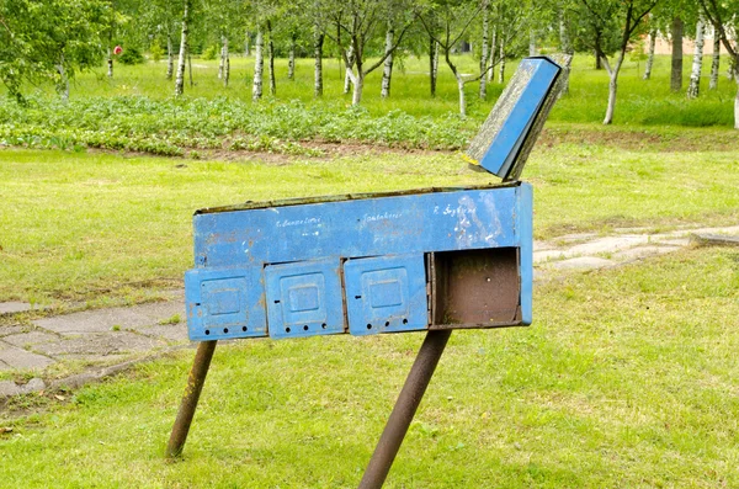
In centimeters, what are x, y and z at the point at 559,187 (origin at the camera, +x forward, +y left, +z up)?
(1530, -296, 88)

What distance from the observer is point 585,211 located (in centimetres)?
1291

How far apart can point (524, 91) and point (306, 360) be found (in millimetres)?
3163

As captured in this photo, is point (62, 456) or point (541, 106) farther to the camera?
point (62, 456)

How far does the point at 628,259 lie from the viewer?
30.6 feet

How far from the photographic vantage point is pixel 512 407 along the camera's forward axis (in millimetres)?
5465

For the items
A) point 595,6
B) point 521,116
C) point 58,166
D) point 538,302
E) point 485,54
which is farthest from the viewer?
point 485,54

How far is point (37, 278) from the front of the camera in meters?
8.76

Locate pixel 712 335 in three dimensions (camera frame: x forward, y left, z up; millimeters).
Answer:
(6883, -2397, -637)

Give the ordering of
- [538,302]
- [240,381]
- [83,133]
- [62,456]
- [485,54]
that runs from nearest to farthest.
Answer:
1. [62,456]
2. [240,381]
3. [538,302]
4. [83,133]
5. [485,54]

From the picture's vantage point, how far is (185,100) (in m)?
29.2

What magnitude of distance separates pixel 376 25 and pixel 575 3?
6360 mm

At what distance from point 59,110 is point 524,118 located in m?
21.9

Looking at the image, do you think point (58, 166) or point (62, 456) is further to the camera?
point (58, 166)

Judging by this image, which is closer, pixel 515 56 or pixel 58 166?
pixel 58 166

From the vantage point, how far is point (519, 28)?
30.8 m

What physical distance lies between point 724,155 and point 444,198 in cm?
1797

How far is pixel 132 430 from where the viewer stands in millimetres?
5117

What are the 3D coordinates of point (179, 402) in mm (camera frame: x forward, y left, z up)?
(5613, 1085, -899)

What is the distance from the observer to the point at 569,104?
3091 cm

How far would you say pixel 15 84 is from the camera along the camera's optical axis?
10297 millimetres

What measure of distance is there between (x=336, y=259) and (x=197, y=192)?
35.1 feet

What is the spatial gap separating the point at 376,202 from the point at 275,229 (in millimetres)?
452
